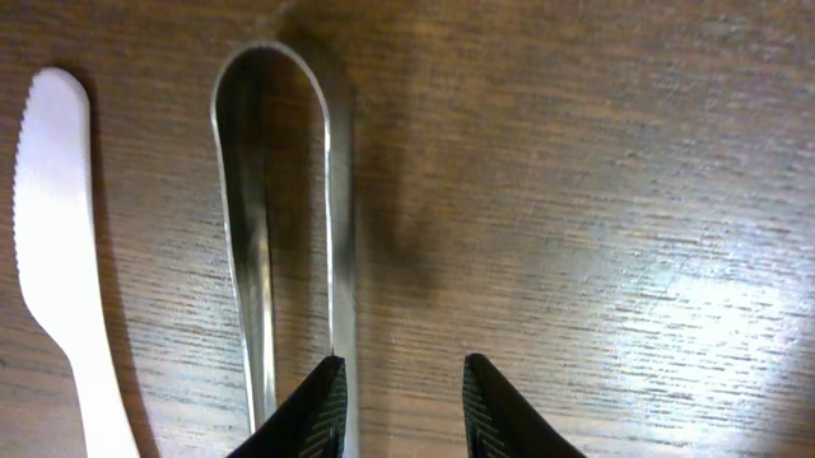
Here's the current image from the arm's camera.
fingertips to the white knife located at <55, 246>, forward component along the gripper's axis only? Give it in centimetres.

2.4 cm

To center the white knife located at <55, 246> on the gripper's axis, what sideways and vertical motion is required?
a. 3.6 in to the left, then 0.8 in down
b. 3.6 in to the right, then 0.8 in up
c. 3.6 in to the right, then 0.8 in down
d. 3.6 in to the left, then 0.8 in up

d

